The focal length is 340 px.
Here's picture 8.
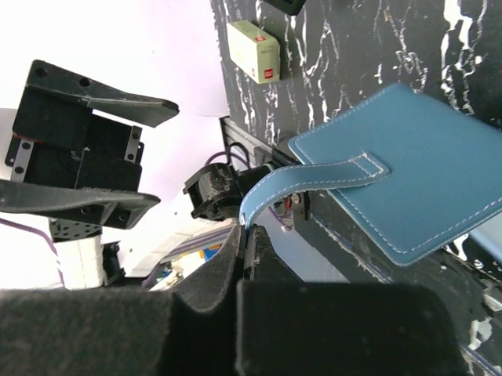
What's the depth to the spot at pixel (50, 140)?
268 mm
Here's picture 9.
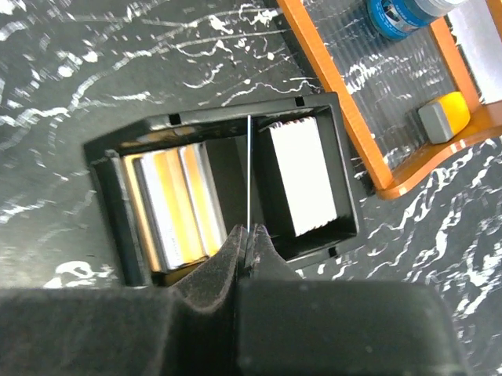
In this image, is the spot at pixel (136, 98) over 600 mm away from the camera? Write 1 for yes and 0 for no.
0
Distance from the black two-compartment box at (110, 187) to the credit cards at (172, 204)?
44 mm
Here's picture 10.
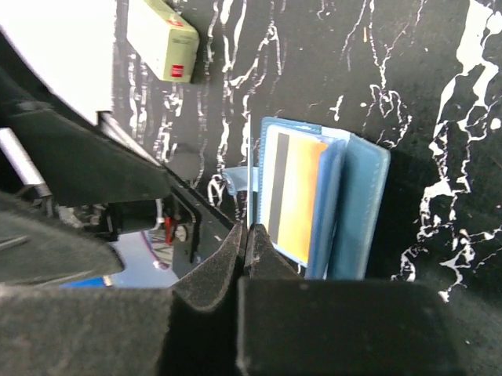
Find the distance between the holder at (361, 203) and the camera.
196 mm
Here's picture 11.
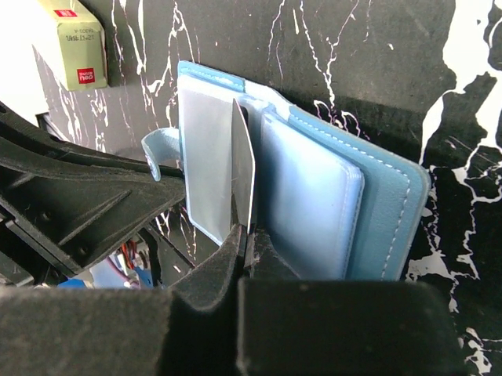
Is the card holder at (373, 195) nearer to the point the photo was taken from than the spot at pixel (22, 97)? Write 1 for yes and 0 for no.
1
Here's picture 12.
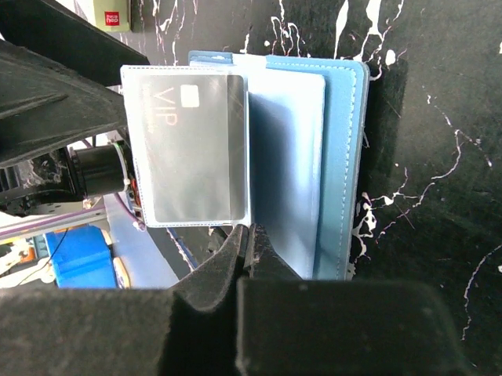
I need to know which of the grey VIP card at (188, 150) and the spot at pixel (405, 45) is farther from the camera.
the grey VIP card at (188, 150)
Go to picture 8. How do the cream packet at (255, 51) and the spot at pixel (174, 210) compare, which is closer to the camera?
the cream packet at (255, 51)
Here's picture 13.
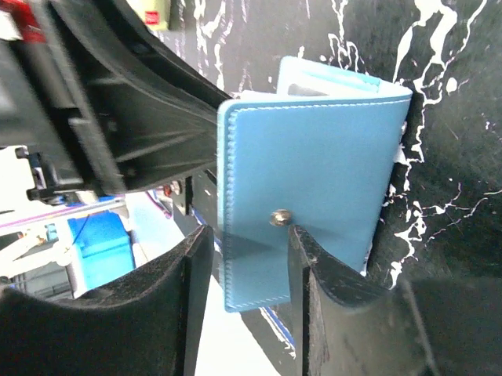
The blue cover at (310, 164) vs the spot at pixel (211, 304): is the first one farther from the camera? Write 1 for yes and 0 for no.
0
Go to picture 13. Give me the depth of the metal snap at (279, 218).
145 mm
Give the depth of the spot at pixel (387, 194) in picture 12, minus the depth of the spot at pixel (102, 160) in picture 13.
-41 mm
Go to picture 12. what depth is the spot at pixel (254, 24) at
174 mm
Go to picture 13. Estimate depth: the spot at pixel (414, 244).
156 mm
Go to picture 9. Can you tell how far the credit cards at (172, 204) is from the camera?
254 mm
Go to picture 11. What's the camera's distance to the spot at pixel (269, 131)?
128 mm
